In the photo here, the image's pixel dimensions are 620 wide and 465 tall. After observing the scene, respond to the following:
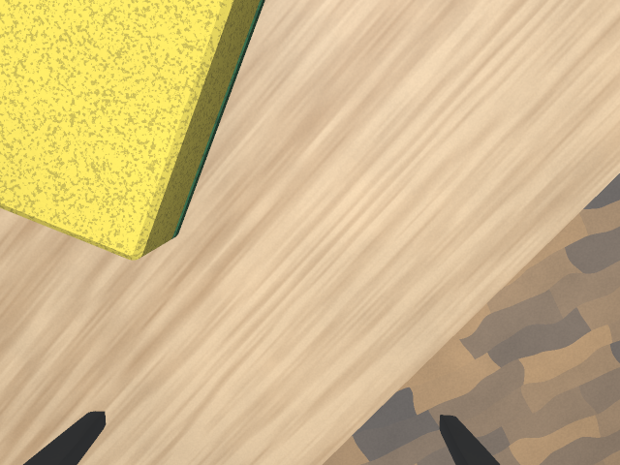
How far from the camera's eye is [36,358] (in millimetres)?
175

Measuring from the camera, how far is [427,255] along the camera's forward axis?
0.166 m

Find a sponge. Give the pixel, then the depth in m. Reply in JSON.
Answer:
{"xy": [113, 111], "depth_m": 0.122}

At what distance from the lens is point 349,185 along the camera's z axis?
0.162 metres

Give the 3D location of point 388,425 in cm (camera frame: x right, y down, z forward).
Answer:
(3.2, 7.7, 17.9)

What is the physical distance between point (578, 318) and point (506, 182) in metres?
0.060

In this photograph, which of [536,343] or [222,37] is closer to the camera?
[222,37]

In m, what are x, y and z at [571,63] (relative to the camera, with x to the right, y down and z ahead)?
(0.090, -0.058, 0.154)

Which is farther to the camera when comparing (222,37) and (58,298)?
(58,298)

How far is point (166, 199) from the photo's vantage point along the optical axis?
0.131 metres

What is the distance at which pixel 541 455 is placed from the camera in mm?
180

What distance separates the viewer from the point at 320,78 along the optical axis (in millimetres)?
156

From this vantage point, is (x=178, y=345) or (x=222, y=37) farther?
(x=178, y=345)

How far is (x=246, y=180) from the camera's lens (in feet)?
0.532

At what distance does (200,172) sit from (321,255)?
0.174ft

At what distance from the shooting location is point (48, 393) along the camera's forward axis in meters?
0.178

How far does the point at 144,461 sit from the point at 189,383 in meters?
0.040

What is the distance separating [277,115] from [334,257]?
0.055m
